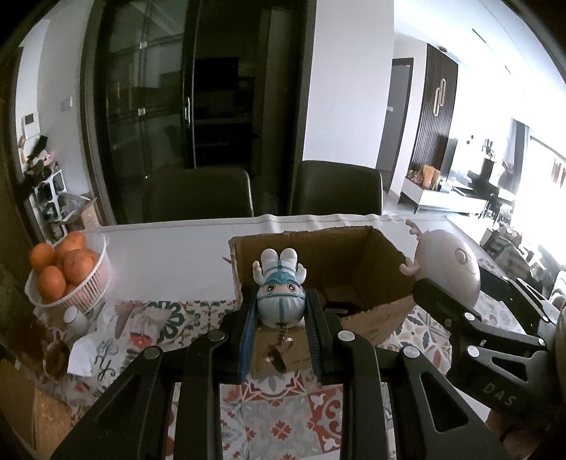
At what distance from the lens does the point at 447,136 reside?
2.081m

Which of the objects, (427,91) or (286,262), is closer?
(286,262)

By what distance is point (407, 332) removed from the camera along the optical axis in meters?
0.333

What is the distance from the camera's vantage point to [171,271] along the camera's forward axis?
423mm

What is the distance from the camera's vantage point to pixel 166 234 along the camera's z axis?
0.527 m

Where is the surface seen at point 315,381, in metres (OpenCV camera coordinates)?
(0.050, 0.205, 0.268)

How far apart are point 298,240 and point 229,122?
4.443 feet

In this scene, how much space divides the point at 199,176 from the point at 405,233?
0.674m

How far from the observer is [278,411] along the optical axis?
22.8 cm

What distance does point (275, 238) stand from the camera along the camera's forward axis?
0.298 meters

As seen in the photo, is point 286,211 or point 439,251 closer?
point 439,251

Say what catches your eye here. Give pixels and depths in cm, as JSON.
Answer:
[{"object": "small white-and-teal figurine keychain", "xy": [281, 287], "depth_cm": 10.9}, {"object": "night light", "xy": [448, 264], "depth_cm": 10.8}, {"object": "open cardboard box", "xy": [367, 247], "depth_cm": 35.2}, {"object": "white table", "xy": [170, 255], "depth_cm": 46.5}]

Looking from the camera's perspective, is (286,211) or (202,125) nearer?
(202,125)

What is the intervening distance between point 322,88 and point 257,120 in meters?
0.511

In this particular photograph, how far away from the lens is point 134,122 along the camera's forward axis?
106.5 centimetres

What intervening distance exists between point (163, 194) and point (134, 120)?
1.015 metres

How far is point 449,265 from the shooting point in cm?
10.7

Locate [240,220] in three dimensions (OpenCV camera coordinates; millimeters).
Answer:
(-113, -56, 604)
